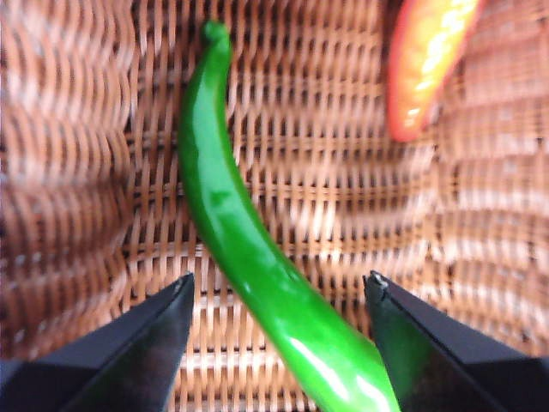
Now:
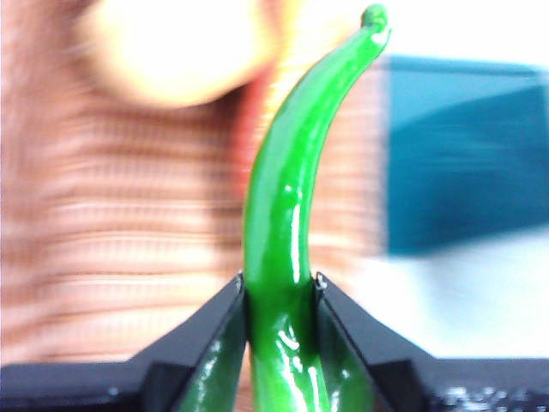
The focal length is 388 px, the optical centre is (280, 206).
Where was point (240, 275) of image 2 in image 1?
moved
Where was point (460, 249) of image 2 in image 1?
out of view
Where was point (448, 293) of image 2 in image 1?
out of view
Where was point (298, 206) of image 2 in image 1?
moved
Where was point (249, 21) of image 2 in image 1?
out of view
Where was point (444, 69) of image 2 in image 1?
out of view
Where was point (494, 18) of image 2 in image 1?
out of view
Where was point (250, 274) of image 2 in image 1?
moved
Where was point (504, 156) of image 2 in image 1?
out of view
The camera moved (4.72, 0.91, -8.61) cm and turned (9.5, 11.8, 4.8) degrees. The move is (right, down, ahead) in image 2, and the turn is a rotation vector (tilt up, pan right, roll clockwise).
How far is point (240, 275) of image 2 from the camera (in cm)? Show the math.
In image 1: it moved, so can't triangulate
Depth ~ 13.8 cm
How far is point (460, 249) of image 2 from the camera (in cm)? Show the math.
In image 1: out of view, so can't triangulate
Depth ~ 33.8 cm
